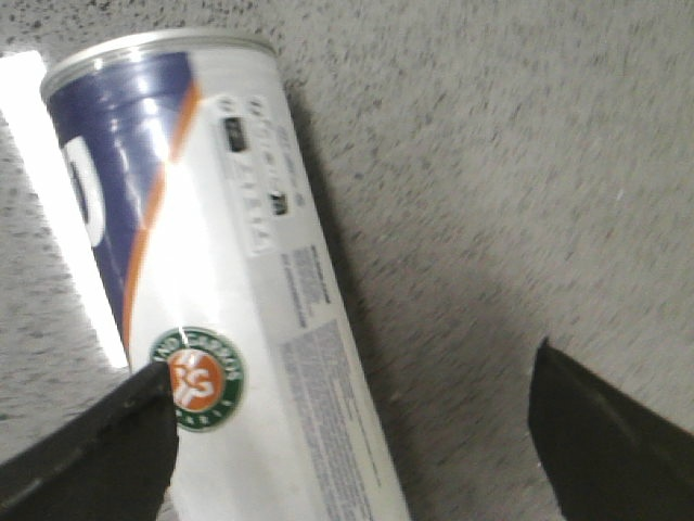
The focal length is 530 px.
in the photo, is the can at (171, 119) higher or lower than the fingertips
higher
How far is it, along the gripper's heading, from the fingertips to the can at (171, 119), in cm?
3.6
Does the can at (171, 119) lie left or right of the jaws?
left
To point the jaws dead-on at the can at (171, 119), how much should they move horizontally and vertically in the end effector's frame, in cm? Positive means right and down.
(-4.4, -5.5)
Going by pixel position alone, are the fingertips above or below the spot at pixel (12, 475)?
above
